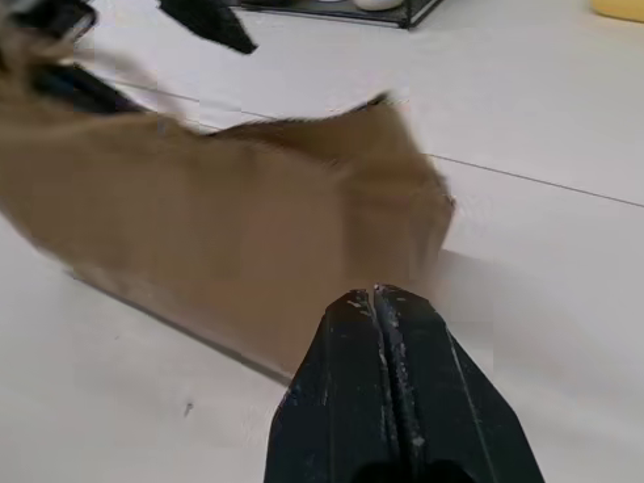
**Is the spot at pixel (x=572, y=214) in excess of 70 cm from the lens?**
No

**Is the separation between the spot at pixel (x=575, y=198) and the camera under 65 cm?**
Yes

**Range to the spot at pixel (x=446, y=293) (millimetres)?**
256 mm

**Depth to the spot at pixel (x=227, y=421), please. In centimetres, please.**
21.6 cm

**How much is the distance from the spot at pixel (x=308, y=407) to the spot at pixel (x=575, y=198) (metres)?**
0.287 m

